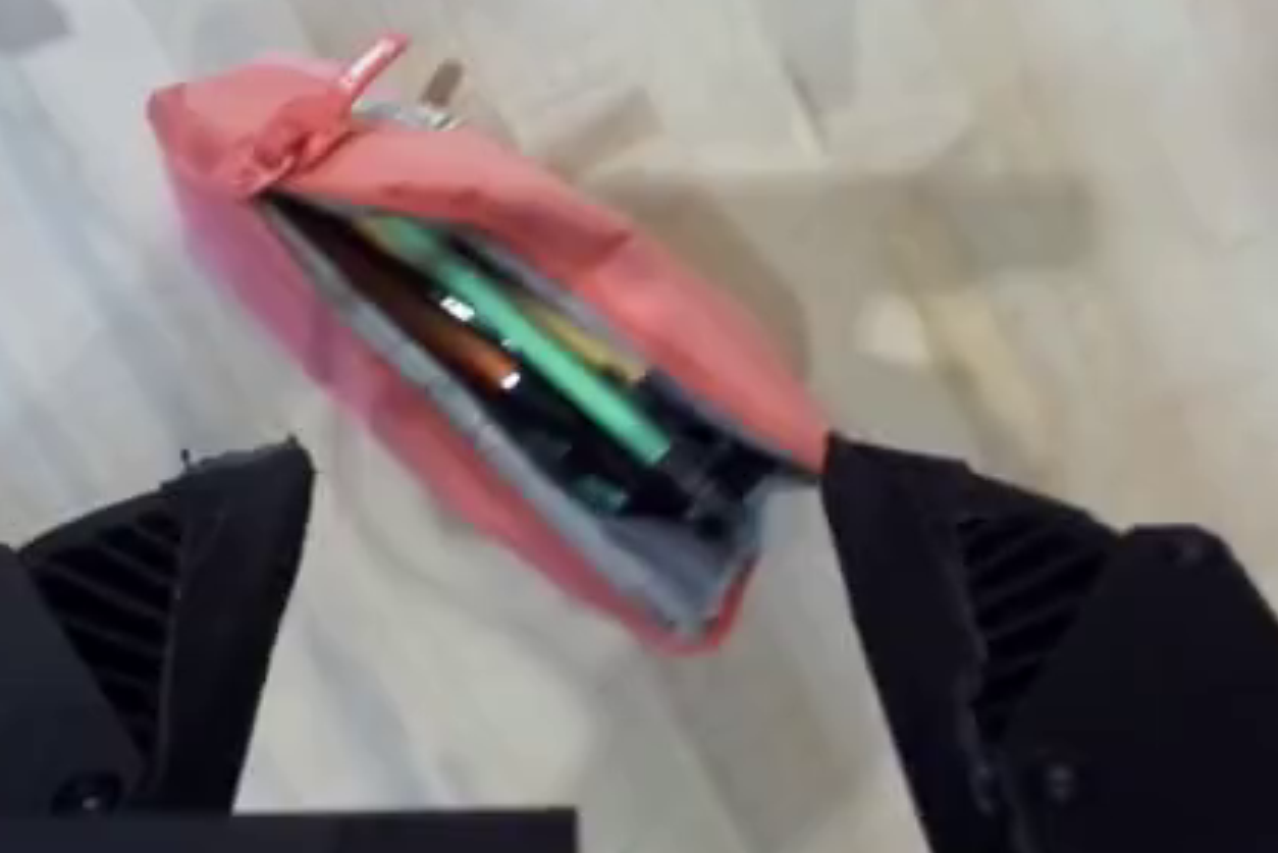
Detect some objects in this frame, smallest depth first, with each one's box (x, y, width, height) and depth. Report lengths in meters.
red pencil case: [150, 37, 676, 611], 0.285 m
green pen: [358, 217, 318, 251], 0.338 m

